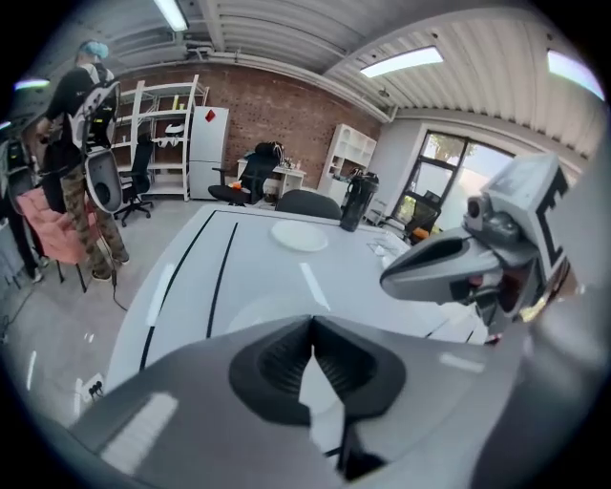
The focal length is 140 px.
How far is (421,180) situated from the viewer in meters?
2.48

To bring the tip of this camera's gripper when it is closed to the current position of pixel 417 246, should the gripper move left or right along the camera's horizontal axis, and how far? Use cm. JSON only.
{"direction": "right", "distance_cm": 11.1}

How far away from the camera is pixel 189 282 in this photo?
0.18 metres

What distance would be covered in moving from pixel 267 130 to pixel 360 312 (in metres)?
3.17

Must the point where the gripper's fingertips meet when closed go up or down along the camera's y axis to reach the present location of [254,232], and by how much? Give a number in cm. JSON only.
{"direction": "up", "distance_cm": 8.1}

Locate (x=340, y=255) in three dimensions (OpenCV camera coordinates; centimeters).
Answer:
(7.8, 3.0, 36.2)

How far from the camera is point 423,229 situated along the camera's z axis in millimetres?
2036

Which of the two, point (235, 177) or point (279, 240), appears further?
point (235, 177)

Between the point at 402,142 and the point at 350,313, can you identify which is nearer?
the point at 350,313

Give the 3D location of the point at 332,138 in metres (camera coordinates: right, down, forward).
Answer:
(0.494, -2.277, 2.705)

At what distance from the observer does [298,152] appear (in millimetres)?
2704

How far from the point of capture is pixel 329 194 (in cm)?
280.8

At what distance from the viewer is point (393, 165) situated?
2.67 m

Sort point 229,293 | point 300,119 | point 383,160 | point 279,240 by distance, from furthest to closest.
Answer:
point 383,160
point 300,119
point 279,240
point 229,293

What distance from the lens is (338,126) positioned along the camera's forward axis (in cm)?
247.8

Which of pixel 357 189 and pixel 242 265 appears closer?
pixel 242 265

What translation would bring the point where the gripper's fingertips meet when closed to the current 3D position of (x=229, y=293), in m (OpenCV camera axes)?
(-0.127, 0.021, 0.082)

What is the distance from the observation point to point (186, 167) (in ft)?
5.64

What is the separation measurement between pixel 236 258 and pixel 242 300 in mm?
94

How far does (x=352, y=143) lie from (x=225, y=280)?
3469 mm

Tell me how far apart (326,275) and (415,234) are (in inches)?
93.48

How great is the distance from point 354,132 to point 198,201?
3.30 m

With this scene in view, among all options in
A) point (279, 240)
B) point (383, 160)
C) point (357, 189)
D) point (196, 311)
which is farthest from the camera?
point (383, 160)

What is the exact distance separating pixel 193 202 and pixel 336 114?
3.27 metres

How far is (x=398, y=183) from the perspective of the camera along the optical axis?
8.614ft

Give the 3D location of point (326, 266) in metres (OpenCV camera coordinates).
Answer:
(0.037, 0.051, 0.309)

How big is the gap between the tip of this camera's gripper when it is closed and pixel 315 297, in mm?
128
